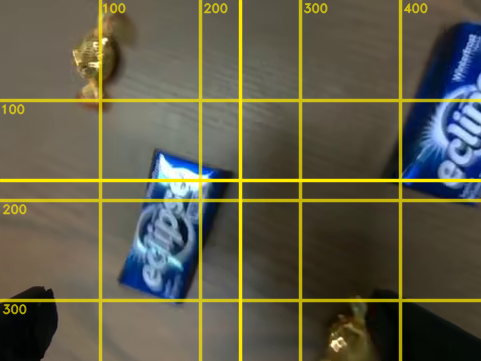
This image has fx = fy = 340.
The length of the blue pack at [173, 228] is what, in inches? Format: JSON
{"answer_in": 3.1}

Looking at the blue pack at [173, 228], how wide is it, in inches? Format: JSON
{"answer_in": 1.5}

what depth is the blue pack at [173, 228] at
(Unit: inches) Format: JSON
{"answer_in": 7.1}

